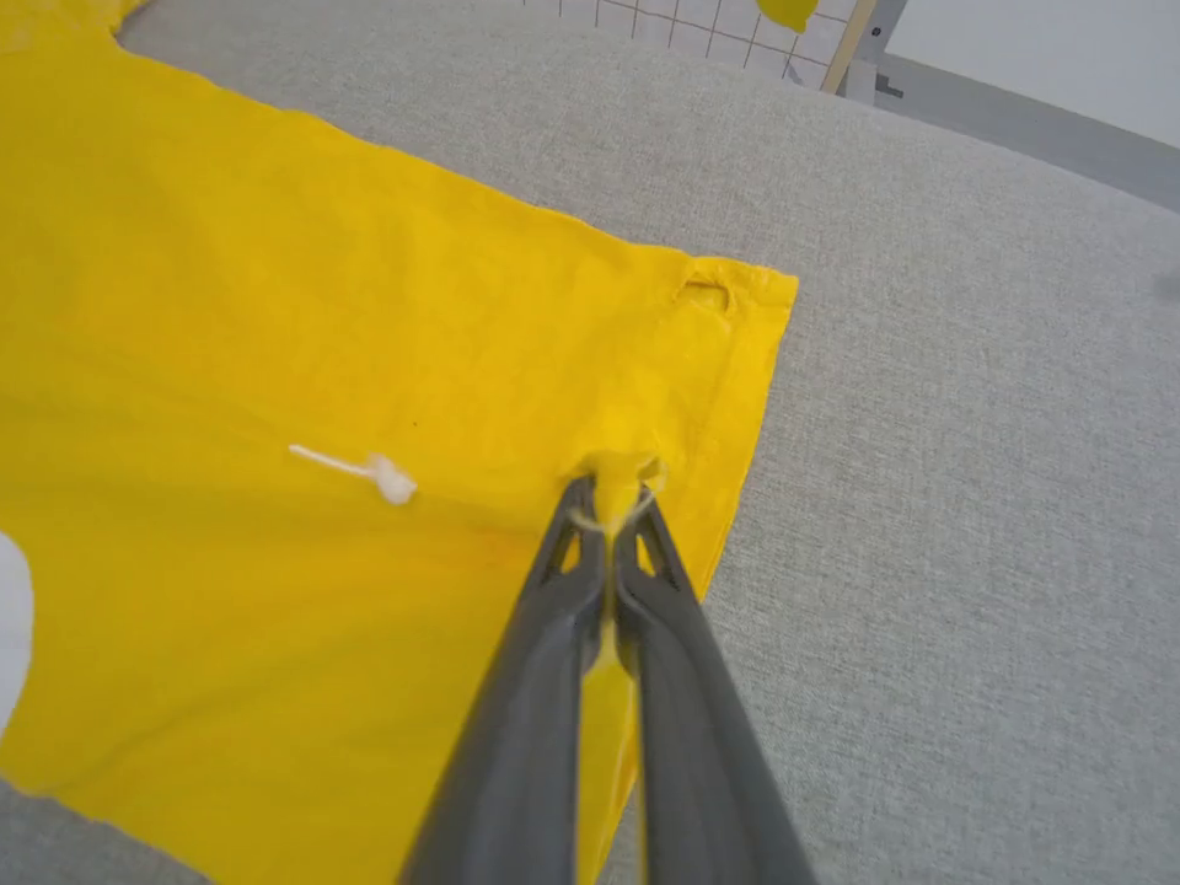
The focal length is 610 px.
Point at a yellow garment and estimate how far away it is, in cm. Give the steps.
Pixel: (183, 284)
Edges: (45, 794), (324, 123)
Apparent size = √((324 - 45)² + (794 - 123)²) = 727 px
Actual size ≈ 23.0 cm
Depth = focal length × actual size / apparent size = 610 × 23.0 / 727 = 19.3 cm
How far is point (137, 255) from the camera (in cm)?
20.2
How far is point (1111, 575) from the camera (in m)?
0.192
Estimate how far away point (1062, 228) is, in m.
0.272
